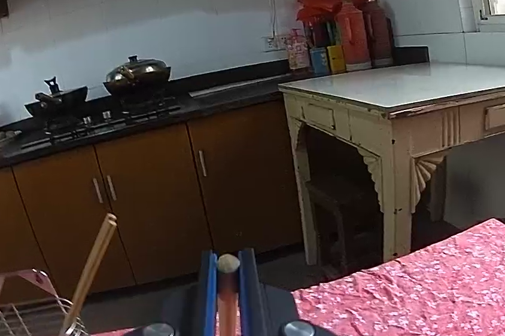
how far between the pot @ (137, 76) and the chopstick @ (84, 289)
Answer in metres.
Answer: They're about 1.343 metres apart.
Let me know the length of the pot @ (137, 76). Answer in metres.
Answer: I'd put the pot @ (137, 76) at 0.292 metres.
How far back from the lens is the chopstick @ (84, 289)? Answer in metres.
Answer: Estimated at 0.284 metres.
